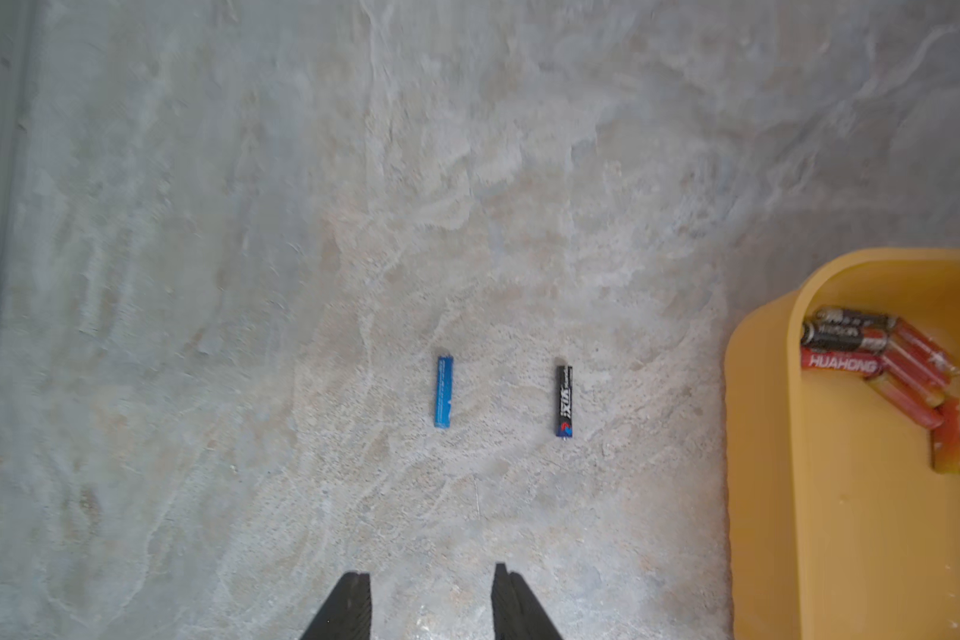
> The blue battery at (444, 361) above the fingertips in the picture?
yes
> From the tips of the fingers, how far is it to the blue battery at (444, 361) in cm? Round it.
16
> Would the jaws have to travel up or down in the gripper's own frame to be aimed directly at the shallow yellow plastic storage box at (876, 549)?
down
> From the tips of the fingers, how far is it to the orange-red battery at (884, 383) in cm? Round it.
31
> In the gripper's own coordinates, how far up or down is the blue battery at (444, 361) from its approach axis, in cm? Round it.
down 3
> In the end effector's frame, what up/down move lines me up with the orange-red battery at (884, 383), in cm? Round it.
down 3
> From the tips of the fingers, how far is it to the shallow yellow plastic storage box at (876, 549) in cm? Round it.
30
